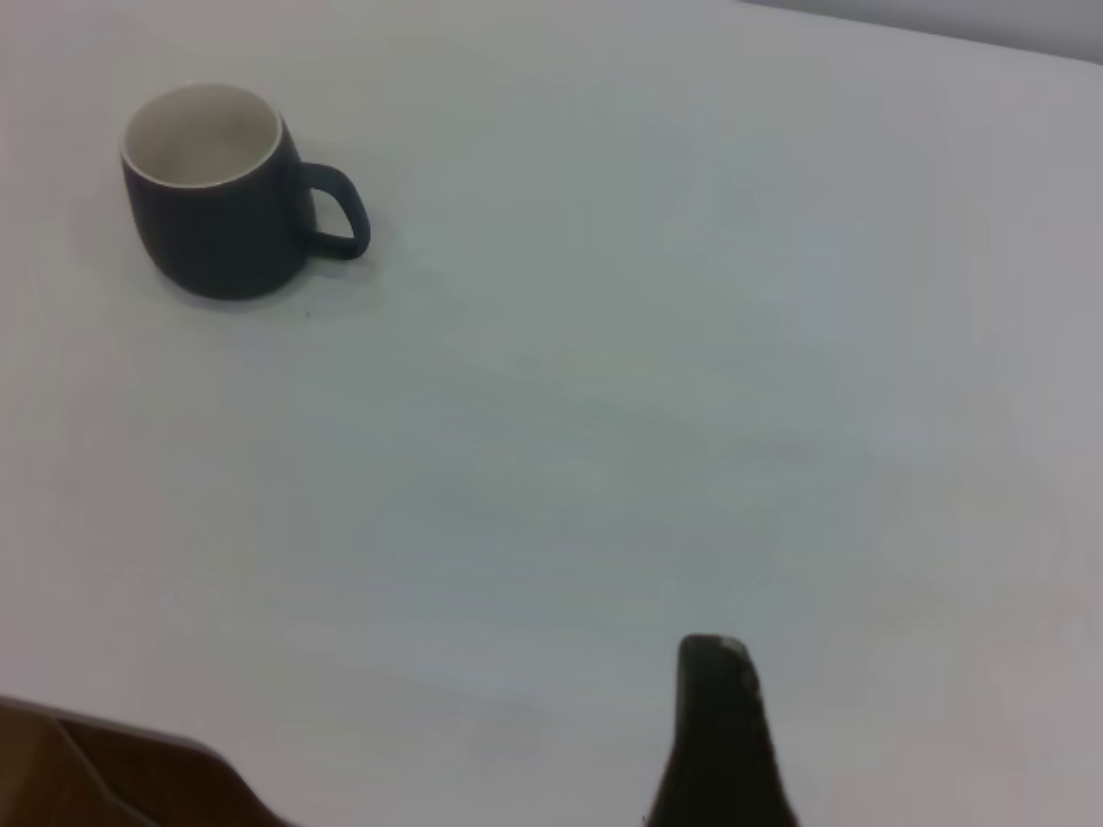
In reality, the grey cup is 0.092 m wide.
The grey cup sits 0.517 m from the camera.
